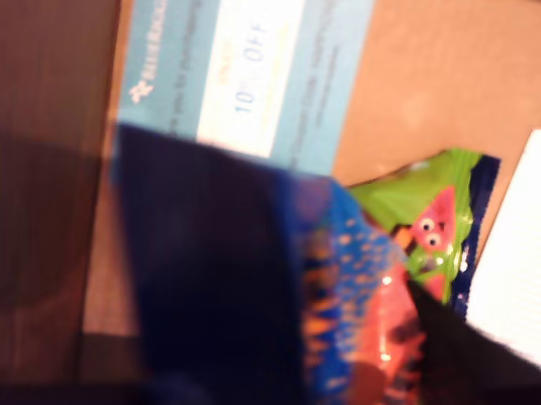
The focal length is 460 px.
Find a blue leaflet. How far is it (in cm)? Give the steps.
Location: (252, 48)
Edge pixels: (132, 21), (358, 61)
Size in pixels = √((358 - 132)² + (61 - 21)²) = 230 px
True size ≈ 6.2 cm
Depth = focal length · true size / size in pixels = 460 · 6.2 / 230 = 12.4 cm
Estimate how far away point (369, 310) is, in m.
0.093
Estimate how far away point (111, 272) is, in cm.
13.8
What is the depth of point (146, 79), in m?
0.126
